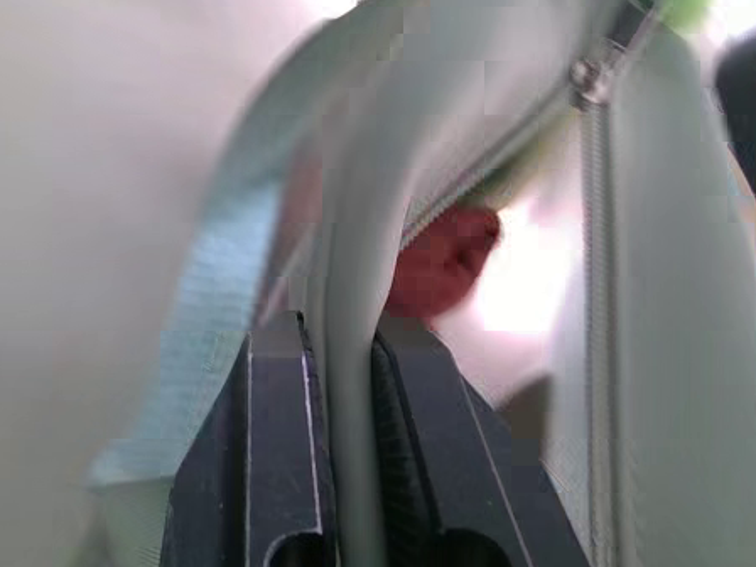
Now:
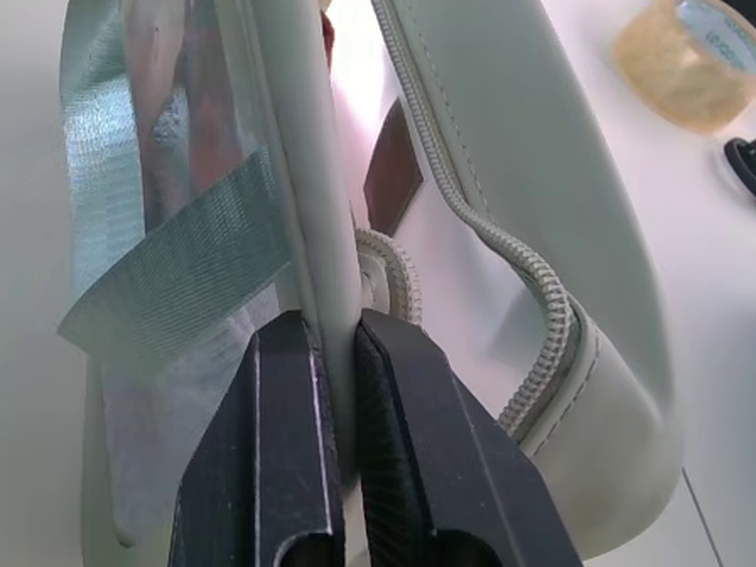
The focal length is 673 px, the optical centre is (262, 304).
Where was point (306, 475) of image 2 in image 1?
on the gripper
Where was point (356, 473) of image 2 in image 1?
on the gripper
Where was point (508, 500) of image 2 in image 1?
on the gripper
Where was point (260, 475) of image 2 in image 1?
on the gripper
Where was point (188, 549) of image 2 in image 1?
on the gripper
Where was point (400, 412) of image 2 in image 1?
on the gripper
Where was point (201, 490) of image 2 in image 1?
on the gripper
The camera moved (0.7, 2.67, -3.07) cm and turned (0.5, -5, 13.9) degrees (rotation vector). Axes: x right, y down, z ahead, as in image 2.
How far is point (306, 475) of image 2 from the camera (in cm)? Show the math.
In image 1: it moves with the camera, so can't triangulate
Depth ≈ 6.3 cm
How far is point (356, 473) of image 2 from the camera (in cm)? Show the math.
In image 1: it moves with the camera, so can't triangulate
Depth ≈ 8.4 cm
